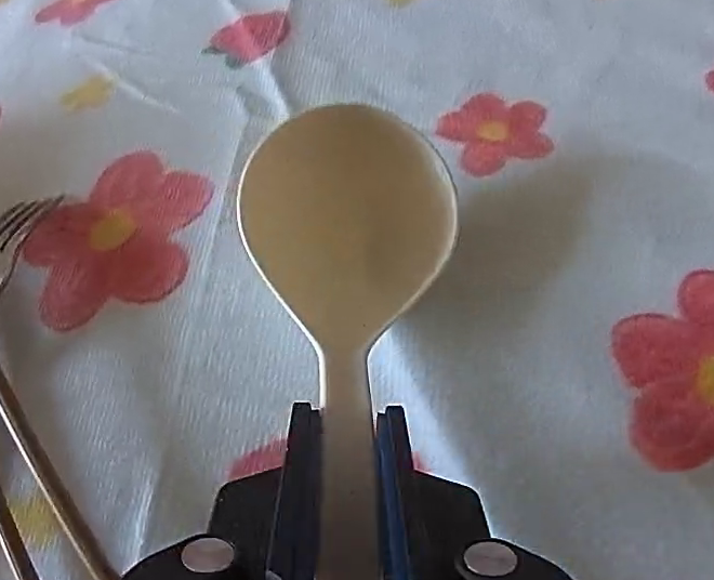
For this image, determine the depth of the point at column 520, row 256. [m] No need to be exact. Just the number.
0.17

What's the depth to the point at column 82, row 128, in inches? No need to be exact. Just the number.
9

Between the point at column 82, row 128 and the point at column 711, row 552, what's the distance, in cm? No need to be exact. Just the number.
25

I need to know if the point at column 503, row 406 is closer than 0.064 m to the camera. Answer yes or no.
No.

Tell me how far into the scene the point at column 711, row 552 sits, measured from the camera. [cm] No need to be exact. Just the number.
12

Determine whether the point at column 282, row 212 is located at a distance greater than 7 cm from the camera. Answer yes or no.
Yes.

